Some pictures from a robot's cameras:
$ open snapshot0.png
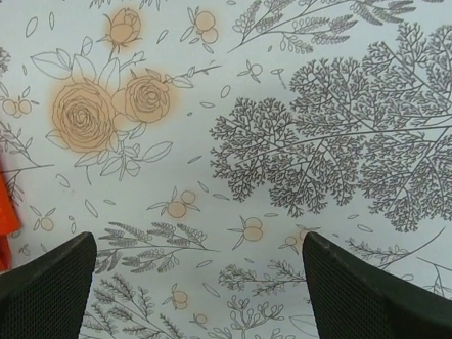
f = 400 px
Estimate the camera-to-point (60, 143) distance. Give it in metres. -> 0.240
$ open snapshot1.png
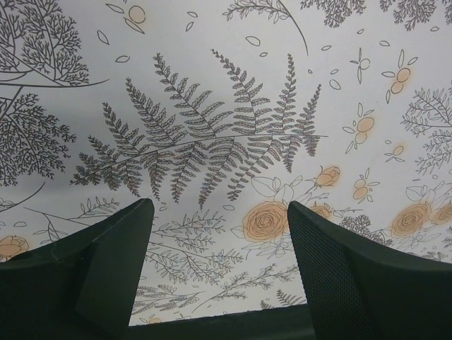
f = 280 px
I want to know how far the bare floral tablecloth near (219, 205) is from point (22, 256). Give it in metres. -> 0.132
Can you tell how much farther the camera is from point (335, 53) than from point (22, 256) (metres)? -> 0.083
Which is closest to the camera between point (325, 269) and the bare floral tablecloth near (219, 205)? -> point (325, 269)
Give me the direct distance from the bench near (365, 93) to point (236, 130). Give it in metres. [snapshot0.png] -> 0.069
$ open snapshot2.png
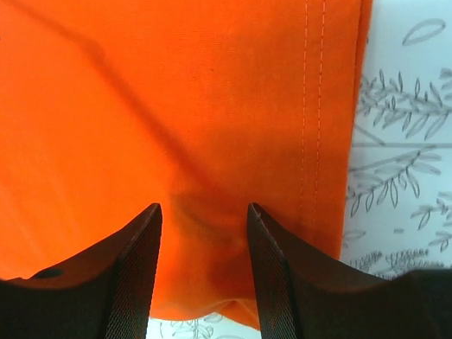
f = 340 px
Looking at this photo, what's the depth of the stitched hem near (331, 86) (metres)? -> 0.123
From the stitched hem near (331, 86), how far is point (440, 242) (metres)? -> 0.068
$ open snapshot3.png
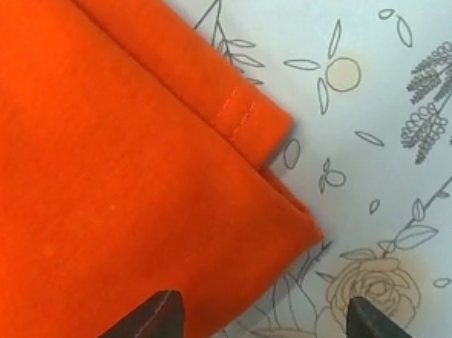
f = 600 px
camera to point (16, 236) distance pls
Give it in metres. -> 0.166
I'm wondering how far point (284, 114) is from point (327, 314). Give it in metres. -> 0.061
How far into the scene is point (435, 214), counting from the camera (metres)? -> 0.163
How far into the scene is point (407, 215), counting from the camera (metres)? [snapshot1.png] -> 0.250
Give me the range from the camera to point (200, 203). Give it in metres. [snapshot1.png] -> 0.190
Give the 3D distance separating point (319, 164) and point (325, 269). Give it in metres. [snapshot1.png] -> 0.114
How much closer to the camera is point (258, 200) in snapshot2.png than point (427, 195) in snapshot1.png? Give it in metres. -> 0.092
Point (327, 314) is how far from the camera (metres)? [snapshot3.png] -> 0.176
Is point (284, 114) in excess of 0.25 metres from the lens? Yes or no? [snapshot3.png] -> No
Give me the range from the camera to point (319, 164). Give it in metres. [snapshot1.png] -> 0.196
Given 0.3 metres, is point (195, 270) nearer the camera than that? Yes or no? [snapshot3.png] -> Yes
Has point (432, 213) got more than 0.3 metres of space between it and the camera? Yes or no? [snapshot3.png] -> No
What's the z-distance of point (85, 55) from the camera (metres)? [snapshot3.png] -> 0.157
